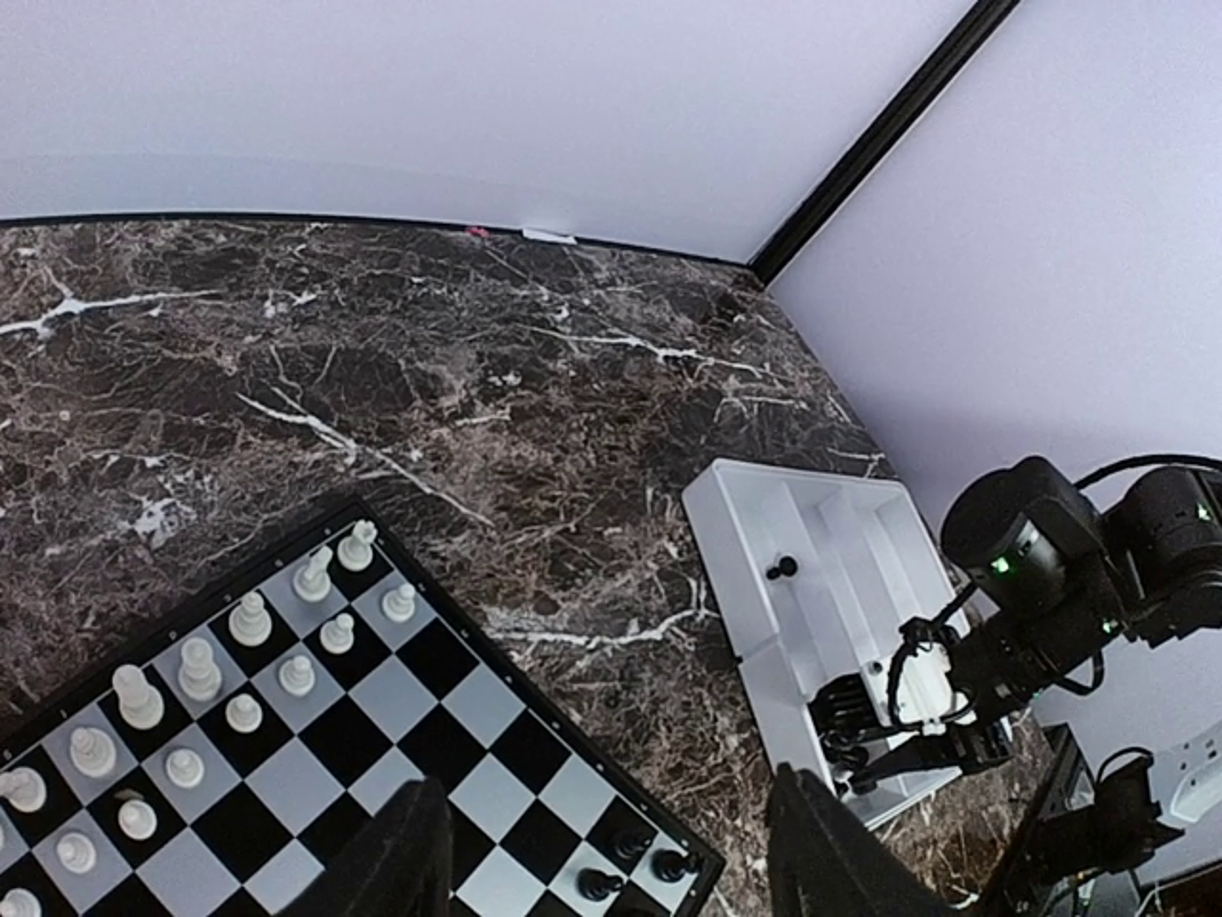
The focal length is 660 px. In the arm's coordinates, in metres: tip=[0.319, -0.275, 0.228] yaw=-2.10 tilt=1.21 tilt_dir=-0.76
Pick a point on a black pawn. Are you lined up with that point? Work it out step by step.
Black pawn: pixel (669, 864)
Spot straight below the gripper: (354, 876)
Error right in the image ≈ 0.149 m
Error up in the image ≈ 0.018 m
Image right, in the arm's axes = (cos(yaw), sin(yaw)) = (cos(-2.10), sin(-2.10)) = (-0.505, -0.863)
Image up, in the arm's axes = (-sin(yaw), cos(yaw)) = (0.863, -0.505)
Move = error right * image right + error up * image up = 0.149 * (-0.505, -0.863) + 0.018 * (0.863, -0.505) = (-0.060, -0.138) m
New position = tip + move = (0.319, -0.275) + (-0.060, -0.138) = (0.259, -0.413) m
Length of the move = sqrt((-0.060)^2 + (-0.138)^2) = 0.150 m
Lined up (within 0.02 m)? 0.150 >= 0.02, so no
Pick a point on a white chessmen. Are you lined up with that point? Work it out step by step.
White chessmen: pixel (142, 707)
Spot straight below the gripper: (354, 876)
Error right in the image ≈ -0.103 m
Error up in the image ≈ 0.043 m
Image right, in the arm's axes = (cos(yaw), sin(yaw)) = (cos(-2.10), sin(-2.10)) = (-0.505, -0.863)
Image up, in the arm's axes = (-sin(yaw), cos(yaw)) = (0.863, -0.505)
Move = error right * image right + error up * image up = -0.103 * (-0.505, -0.863) + 0.043 * (0.863, -0.505) = (0.089, 0.067) m
New position = tip + move = (0.319, -0.275) + (0.089, 0.067) = (0.408, -0.208) m
Length of the move = sqrt(0.089^2 + 0.067^2) = 0.111 m
Lined up (within 0.02 m)? 0.111 >= 0.02, so no
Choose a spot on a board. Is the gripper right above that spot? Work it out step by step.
Board: pixel (422, 698)
Spot straight below the gripper: (354, 876)
Error right in the image ≈ 0.018 m
Error up in the image ≈ 0.087 m
Image right, in the arm's axes = (cos(yaw), sin(yaw)) = (cos(-2.10), sin(-2.10)) = (-0.505, -0.863)
Image up, in the arm's axes = (-sin(yaw), cos(yaw)) = (0.863, -0.505)
Move = error right * image right + error up * image up = 0.018 * (-0.505, -0.863) + 0.087 * (0.863, -0.505) = (0.066, -0.059) m
New position = tip + move = (0.319, -0.275) + (0.066, -0.059) = (0.385, -0.334) m
Length of the move = sqrt(0.066^2 + (-0.059)^2) = 0.089 m
Lined up (within 0.02 m)? 0.089 >= 0.02, so no
